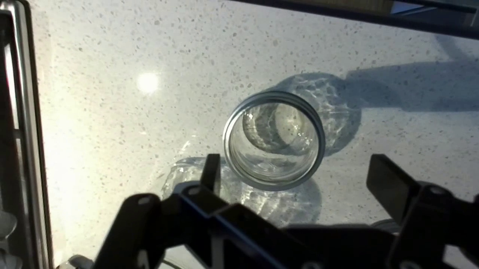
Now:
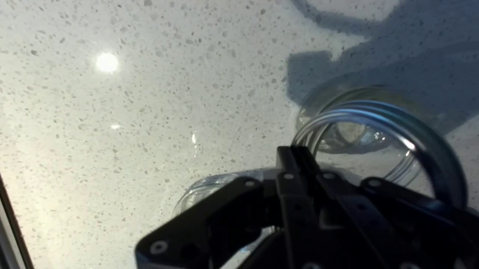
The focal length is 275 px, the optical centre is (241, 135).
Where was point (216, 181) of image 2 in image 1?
[194, 162]
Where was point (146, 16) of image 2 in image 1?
[154, 31]
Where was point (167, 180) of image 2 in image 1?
[156, 155]
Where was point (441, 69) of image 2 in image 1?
[378, 90]
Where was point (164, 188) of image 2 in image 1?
[153, 162]
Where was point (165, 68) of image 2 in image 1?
[163, 68]
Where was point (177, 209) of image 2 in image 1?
[162, 182]
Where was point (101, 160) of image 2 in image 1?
[111, 132]
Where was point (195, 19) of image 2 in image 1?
[187, 35]
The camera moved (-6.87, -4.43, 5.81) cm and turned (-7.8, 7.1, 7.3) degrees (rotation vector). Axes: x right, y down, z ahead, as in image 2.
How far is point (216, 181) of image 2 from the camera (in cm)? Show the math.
Match in image 1: (194, 162)
Lens distortion: small
Without the rotation = (194, 162) rotated by (7.8, -7.1, -7.3) degrees = (160, 133)
Disparity in x = 160 - 216 = -56 px
Pixels from centre = 160 - 241 = -81 px
Depth = (focal length × move right - pixels from centre × move ahead) / disparity = (275 × (-6.87) - (-81) × 5.81) / (-56) = (-1889.25 - (-470.61)) / (-56) = -1418.64 / (-56) = 25.3 cm
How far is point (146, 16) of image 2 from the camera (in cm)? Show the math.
Match in image 1: (154, 31)
Lens distortion: small
Without the rotation = (154, 31) rotated by (7.8, -7.1, -7.3) degrees = (91, -5)
Disparity in x = 91 - 146 = -55 px
Pixels from centre = 91 - 241 = -150 px
Depth = (focal length × move right - pixels from centre × move ahead) / disparity = (275 × (-6.87) - (-150) × 5.81) / (-55) = (-1889.25 - (-871.5)) / (-55) = -1017.75 / (-55) = 18.5 cm
